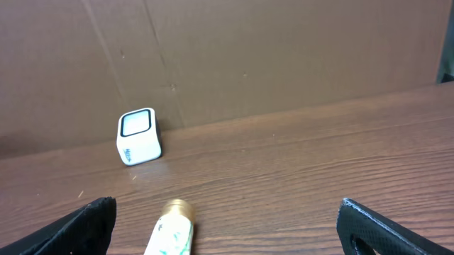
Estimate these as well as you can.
(1) How far past the fingertips, in the pointing direction, is the tube?
Solution: 11.4 centimeters
(2) The tube: lateral and vertical shift needed to align the TCP?
Solution: 6.3 centimeters left; 15.8 centimeters down
